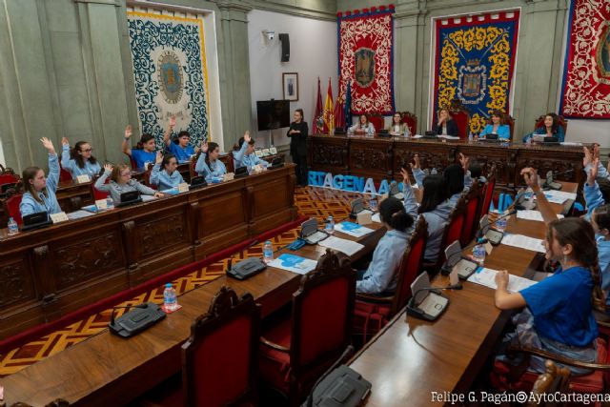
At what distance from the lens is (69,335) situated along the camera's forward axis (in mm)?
3818

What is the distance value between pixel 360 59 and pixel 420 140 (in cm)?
343

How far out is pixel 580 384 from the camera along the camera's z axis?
2182 millimetres

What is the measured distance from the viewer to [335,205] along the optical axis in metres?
7.26

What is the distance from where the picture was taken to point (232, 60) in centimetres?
821

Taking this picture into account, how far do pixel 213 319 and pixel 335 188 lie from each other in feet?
21.8

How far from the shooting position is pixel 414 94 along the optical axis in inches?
382

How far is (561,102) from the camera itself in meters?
8.23

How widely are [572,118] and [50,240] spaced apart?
8420 millimetres

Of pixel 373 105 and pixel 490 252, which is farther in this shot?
pixel 373 105

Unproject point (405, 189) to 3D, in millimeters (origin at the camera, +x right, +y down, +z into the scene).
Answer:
(902, -128, 4117)

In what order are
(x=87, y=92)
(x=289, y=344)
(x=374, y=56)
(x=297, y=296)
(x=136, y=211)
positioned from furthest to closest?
(x=374, y=56) > (x=87, y=92) > (x=136, y=211) > (x=289, y=344) > (x=297, y=296)

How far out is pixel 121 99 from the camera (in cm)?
656

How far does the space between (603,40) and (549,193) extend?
4.48 metres

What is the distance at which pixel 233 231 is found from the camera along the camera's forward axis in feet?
18.3

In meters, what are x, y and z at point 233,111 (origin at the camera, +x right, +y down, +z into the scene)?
(-1.29, -1.67, 8.35)

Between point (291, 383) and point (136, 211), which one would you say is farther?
point (136, 211)

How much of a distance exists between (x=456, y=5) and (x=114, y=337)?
897 cm

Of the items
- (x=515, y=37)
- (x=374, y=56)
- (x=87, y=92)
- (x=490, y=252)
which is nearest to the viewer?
(x=490, y=252)

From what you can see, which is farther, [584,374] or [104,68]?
[104,68]

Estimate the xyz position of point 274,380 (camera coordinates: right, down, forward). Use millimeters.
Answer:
(-176, 1005, 2602)

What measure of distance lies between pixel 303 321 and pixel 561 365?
1270mm

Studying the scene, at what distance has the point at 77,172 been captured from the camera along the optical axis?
596cm
